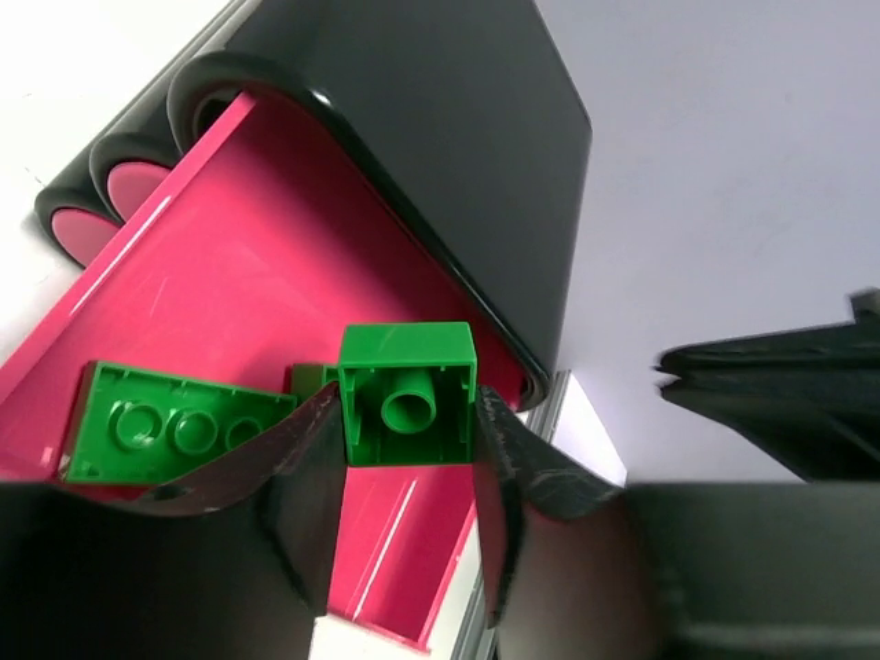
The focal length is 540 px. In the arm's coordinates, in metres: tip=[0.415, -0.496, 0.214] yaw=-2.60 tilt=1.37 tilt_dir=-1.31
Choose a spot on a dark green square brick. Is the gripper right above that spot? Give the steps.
Dark green square brick: at (409, 389)
Spot straight below the gripper: (410, 395)
Offset right in the image: about -0.016 m
Offset up in the image: about -0.003 m
Image right, in the arm's axes = (cos(yaw), sin(yaw)) = (cos(-2.60), sin(-2.60)) = (-0.857, -0.516)
Image up, in the arm's axes = (-sin(yaw), cos(yaw)) = (0.516, -0.857)
Move = offset right * image right + offset up * image up = -0.016 * (-0.857, -0.516) + (-0.003) * (0.516, -0.857) = (0.012, 0.011) m
New position = tip + move = (0.415, -0.496) + (0.012, 0.011) = (0.427, -0.485) m
Length of the move = sqrt(0.012^2 + 0.011^2) = 0.016 m
Lined up (within 0.02 m)? 0.016 < 0.02, so yes
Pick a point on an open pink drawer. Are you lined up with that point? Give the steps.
Open pink drawer: at (234, 261)
Spot straight below the gripper: (410, 395)
Offset right in the image: about -0.023 m
Offset up in the image: about 0.050 m
Image right, in the arm's axes = (cos(yaw), sin(yaw)) = (cos(-2.60), sin(-2.60)) = (-0.857, -0.516)
Image up, in the arm's axes = (-sin(yaw), cos(yaw)) = (0.516, -0.857)
Move = offset right * image right + offset up * image up = -0.023 * (-0.857, -0.516) + 0.050 * (0.516, -0.857) = (0.046, -0.031) m
New position = tip + move = (0.415, -0.496) + (0.046, -0.031) = (0.461, -0.527) m
Length of the move = sqrt(0.046^2 + (-0.031)^2) = 0.055 m
Lined up (within 0.02 m)? 0.055 >= 0.02, so no
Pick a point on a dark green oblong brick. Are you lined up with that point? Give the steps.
Dark green oblong brick: at (172, 426)
Spot straight below the gripper: (410, 395)
Offset right in the image: about -0.036 m
Offset up in the image: about -0.008 m
Image right, in the arm's axes = (cos(yaw), sin(yaw)) = (cos(-2.60), sin(-2.60)) = (-0.857, -0.516)
Image up, in the arm's axes = (-sin(yaw), cos(yaw)) = (0.516, -0.857)
Move = offset right * image right + offset up * image up = -0.036 * (-0.857, -0.516) + (-0.008) * (0.516, -0.857) = (0.027, 0.025) m
New position = tip + move = (0.415, -0.496) + (0.027, 0.025) = (0.442, -0.471) m
Length of the move = sqrt(0.027^2 + 0.025^2) = 0.037 m
Lined up (within 0.02 m)? 0.037 >= 0.02, so no
